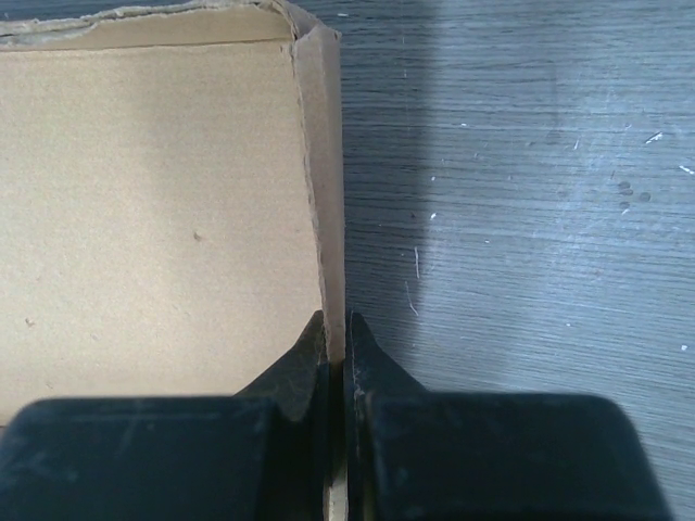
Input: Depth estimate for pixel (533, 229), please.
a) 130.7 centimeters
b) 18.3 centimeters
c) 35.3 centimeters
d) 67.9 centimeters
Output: b
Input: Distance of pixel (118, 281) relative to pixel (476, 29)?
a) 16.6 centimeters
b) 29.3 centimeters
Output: a
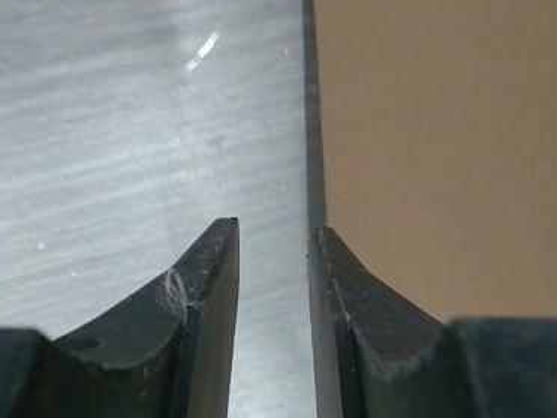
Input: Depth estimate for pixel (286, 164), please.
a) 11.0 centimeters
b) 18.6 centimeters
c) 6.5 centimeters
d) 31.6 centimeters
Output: d
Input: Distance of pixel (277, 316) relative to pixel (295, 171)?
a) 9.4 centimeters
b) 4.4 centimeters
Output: a
